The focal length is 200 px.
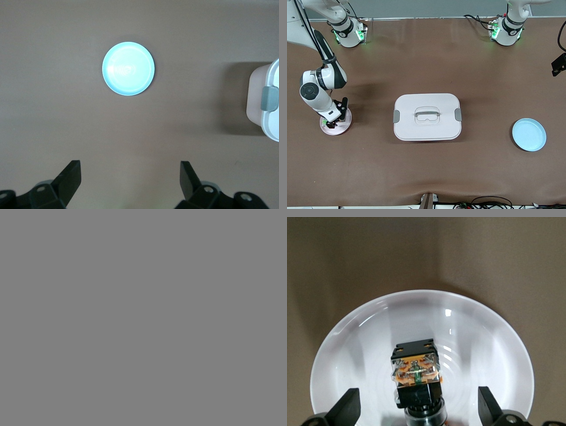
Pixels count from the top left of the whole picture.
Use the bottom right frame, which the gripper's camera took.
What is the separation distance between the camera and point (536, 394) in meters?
0.189

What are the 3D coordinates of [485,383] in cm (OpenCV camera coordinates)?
(5.4, 5.6, 18.0)

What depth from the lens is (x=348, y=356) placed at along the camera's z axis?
0.559 ft

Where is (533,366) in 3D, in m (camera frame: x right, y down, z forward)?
(0.098, 0.042, 0.181)

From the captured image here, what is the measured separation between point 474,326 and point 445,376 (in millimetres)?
53

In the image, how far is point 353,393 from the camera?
140 mm

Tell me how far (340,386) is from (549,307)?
193mm

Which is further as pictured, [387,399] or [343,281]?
[387,399]

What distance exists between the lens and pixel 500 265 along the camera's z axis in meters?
0.155

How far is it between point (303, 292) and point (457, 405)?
16.4cm

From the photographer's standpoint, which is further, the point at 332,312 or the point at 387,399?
the point at 387,399

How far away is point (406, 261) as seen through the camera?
153mm

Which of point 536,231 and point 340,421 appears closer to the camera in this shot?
point 340,421

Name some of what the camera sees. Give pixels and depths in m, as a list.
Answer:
- orange switch (416,371): 0.148 m

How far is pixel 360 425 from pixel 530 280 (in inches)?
7.82

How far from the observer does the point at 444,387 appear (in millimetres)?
182

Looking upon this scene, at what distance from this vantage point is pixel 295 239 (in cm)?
14.8

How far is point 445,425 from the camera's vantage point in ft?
0.620
